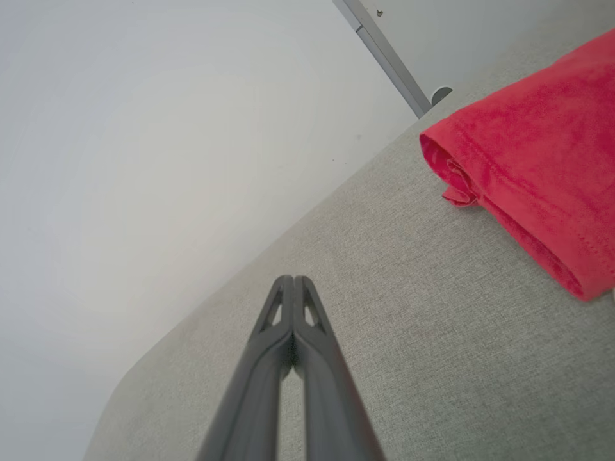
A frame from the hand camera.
Operator: Work out which of the spot at 387,84 and the spot at 546,161 is closer to the camera.
Robot: spot at 546,161
Operator: Tell me if the spot at 155,391 is beyond 1000 millimeters from the camera. Return a boolean.
Robot: False
Operator: In three-dimensional space, how far apart are the spot at 580,175 and the spot at 103,186, in millimetres? No need to be exact. Leave out the unit.
Robot: 616
Operator: Please report the distance between the lens and the spot at 510,314. (Unit: millimetres) No need to be exact. Leave out the unit.
Robot: 170
Operator: Quick one: depth of the spot at 103,186, in millimetres? No need to be exact. Leave out the unit.
Robot: 525
Operator: How far is the spot at 546,161 to the spot at 510,314, in millimetres? No need to be exact. Leave out the unit.
Robot: 82
Operator: How far is the spot at 571,109 from me, looking through this camera, in millimetres? No need to be exact. Leave out the unit.
Robot: 162
Operator: what is distance of the spot at 580,175 to the camera
(Unit: millimetres) No need to be exact. Leave out the unit.
Robot: 153
